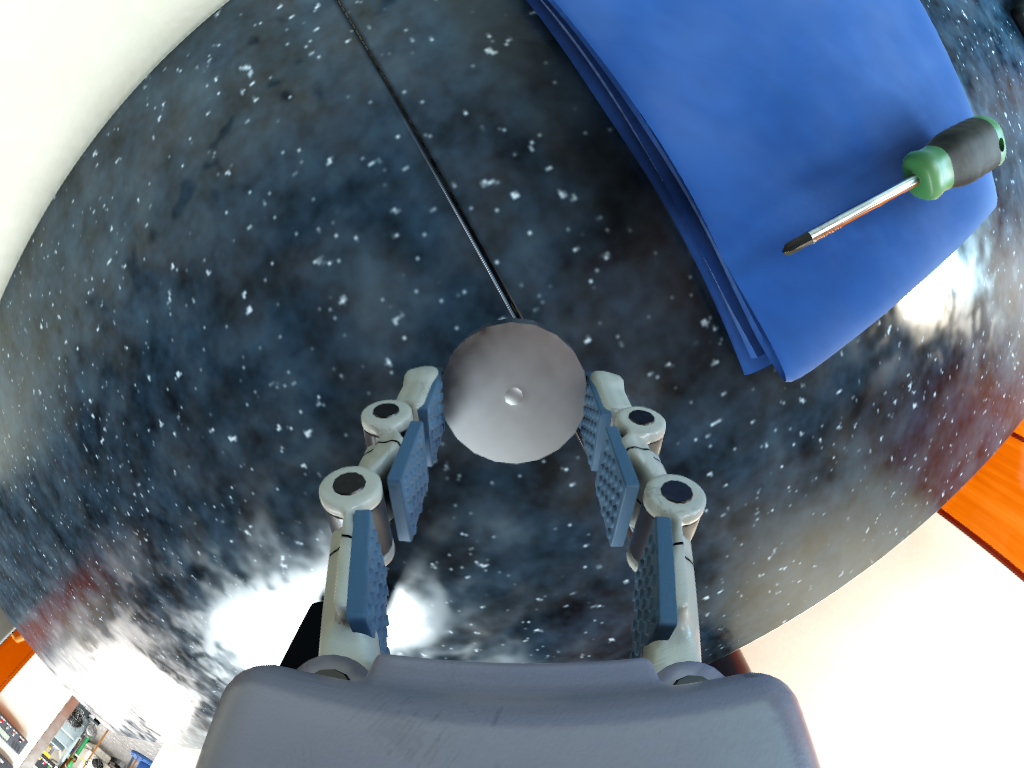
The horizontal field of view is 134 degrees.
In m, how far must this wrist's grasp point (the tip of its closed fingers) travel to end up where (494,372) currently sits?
0.018

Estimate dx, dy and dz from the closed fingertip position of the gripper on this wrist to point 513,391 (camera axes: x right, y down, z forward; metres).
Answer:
(0.000, -0.010, 0.007)

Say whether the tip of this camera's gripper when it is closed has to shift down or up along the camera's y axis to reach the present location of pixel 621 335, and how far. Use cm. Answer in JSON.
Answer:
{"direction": "up", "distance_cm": 3.7}

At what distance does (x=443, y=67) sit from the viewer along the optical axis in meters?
0.174

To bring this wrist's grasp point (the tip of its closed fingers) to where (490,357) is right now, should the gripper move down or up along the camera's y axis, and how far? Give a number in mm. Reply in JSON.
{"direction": "up", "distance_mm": 21}

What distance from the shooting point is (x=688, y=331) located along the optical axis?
21.0cm

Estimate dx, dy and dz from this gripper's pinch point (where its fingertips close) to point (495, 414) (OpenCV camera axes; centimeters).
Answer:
(-0.6, -0.2, 0.9)

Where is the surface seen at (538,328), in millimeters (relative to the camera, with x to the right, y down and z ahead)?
(9, -18, 141)

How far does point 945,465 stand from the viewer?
237mm

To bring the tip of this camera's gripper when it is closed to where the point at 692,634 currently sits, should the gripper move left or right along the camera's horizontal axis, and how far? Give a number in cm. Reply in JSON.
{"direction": "right", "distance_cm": 3.3}

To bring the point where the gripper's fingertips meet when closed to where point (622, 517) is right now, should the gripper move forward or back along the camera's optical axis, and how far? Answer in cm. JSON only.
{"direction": "back", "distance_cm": 3.8}

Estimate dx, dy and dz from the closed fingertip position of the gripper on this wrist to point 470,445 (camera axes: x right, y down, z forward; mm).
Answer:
(-15, 9, 12)

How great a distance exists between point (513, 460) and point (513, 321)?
4.9 centimetres

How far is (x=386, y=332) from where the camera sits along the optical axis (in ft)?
0.693

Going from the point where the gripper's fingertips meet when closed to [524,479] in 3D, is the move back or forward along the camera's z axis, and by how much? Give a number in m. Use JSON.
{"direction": "forward", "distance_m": 0.093}

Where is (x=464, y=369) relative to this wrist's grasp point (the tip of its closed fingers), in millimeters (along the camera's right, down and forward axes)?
(-16, -18, 5)

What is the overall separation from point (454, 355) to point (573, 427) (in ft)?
0.156

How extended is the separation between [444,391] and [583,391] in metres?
0.047

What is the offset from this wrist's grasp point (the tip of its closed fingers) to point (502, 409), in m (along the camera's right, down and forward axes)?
(-0.004, -0.004, 0.009)

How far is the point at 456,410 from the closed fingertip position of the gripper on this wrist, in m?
0.022
